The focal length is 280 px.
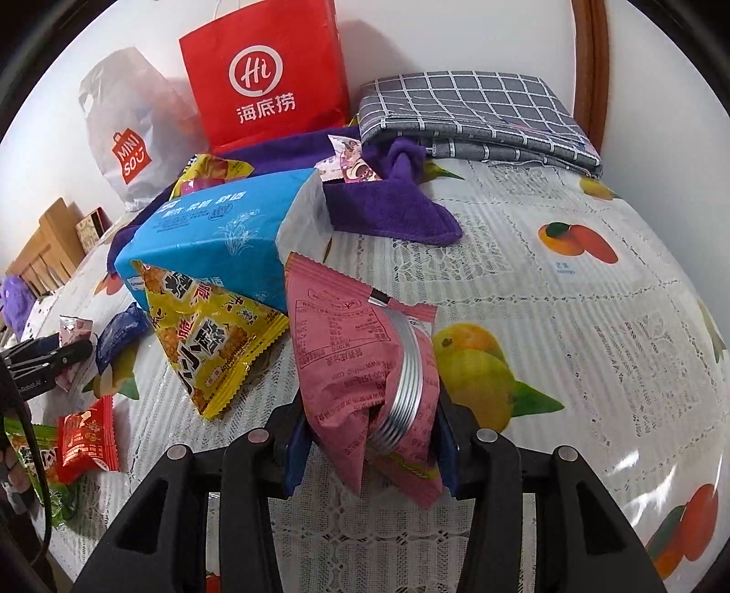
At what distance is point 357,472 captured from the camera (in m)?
0.079

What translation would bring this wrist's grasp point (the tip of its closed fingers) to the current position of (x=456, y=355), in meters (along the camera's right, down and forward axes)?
(0.041, -0.014, 0.004)

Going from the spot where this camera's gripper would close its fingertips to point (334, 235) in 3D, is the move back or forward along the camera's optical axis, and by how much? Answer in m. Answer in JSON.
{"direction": "forward", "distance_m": 0.083}

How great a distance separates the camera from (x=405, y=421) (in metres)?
0.081

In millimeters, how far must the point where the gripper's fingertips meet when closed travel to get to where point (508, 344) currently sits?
74

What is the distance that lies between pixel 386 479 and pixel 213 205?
0.587 feet

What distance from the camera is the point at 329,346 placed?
8.8cm

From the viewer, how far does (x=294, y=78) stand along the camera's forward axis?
0.277m

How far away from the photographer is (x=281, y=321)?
152 millimetres

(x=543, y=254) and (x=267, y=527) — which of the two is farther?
(x=543, y=254)

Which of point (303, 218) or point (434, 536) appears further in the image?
point (303, 218)

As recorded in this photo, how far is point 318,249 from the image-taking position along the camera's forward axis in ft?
0.590

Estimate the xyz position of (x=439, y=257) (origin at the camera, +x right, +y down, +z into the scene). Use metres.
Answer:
(0.046, -0.036, 0.183)

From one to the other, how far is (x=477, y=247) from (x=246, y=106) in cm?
38.5

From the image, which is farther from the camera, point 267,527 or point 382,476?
point 382,476

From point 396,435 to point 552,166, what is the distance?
0.380 m

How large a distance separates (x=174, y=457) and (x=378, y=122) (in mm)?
339

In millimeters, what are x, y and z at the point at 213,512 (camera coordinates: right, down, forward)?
(-73, 94, 90)

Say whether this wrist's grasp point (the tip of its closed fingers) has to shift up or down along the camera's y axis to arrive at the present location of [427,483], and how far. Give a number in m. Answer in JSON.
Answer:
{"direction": "down", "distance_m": 0.029}

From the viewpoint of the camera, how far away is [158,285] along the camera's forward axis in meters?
0.113

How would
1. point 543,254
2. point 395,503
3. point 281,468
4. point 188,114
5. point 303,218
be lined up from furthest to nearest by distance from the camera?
point 188,114, point 543,254, point 303,218, point 395,503, point 281,468

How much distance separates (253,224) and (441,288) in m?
0.112

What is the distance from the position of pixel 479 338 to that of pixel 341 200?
0.452 ft

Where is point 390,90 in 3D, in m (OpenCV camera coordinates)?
(0.031, -0.353, 0.349)

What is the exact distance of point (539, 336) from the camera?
5.25 inches

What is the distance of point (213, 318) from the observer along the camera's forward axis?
127 mm

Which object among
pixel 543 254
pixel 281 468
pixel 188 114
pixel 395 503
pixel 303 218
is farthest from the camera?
pixel 188 114
